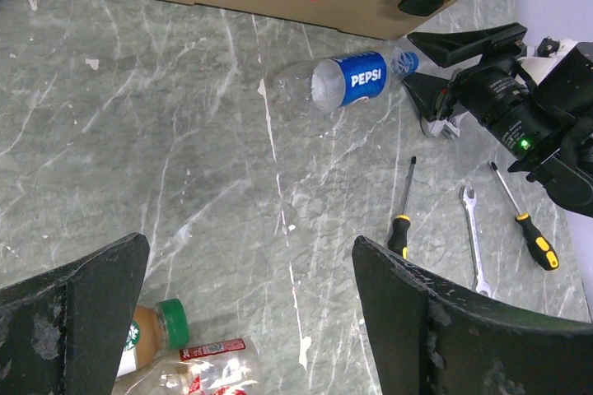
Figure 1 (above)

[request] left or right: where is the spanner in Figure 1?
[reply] right
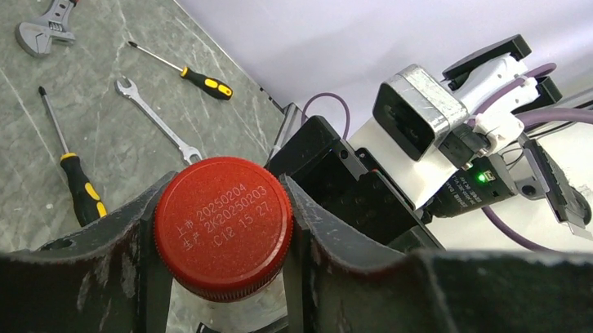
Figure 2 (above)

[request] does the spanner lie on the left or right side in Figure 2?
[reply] left
